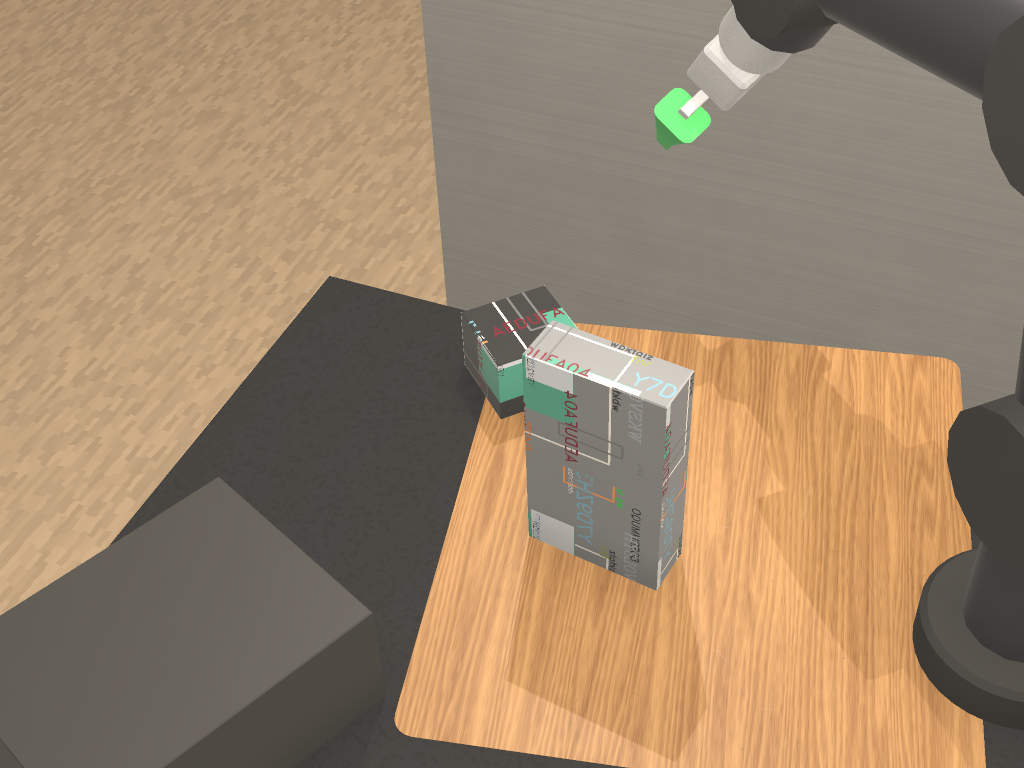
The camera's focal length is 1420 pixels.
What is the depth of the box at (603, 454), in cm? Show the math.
Real size ≈ 10.3 cm
Edge pixels: (526, 449), (687, 461)
Size in the image = sqrt((687 - 526)^2 + (461 - 449)^2) = 161 px
Distance = focal length * real size / size in the image = 1420 * 10.3 / 161 = 90.8 cm
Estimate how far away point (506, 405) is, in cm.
103.7
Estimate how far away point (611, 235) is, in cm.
131.9
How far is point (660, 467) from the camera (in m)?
0.844
